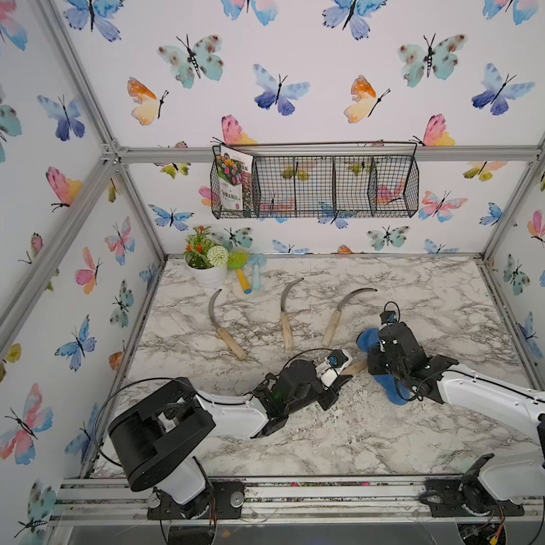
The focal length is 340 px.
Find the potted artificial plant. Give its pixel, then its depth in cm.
(206, 259), 102.5 cm
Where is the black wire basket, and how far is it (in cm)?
(382, 177), 98.6 cm
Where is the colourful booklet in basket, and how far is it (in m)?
(234, 168), 0.891 m
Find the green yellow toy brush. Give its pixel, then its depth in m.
(237, 261), 1.197 m
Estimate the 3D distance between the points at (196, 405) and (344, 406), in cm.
48.9
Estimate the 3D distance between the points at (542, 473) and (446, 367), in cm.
19.8
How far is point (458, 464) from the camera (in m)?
0.806
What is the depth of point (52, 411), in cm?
75.7
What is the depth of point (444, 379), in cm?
59.9
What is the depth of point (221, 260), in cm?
102.2
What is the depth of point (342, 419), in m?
0.869
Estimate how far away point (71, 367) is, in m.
0.823
